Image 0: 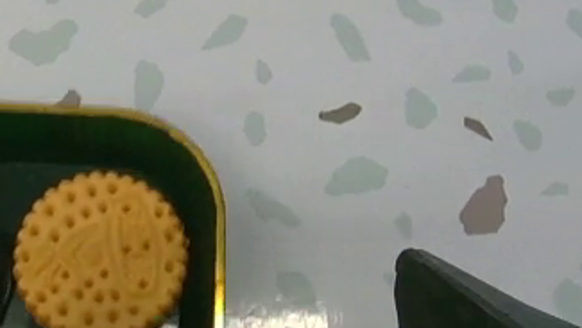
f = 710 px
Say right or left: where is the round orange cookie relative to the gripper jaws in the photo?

Left.

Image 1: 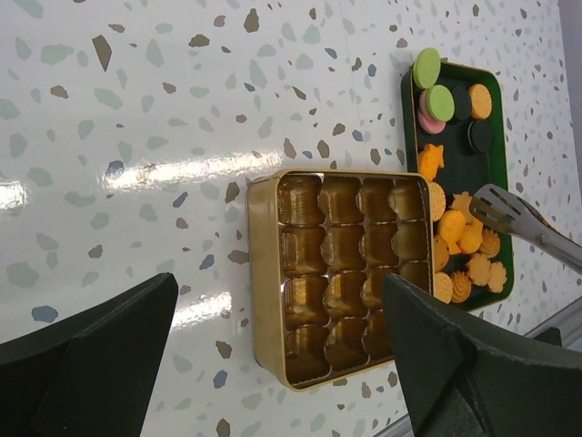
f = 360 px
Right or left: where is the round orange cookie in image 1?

Right.

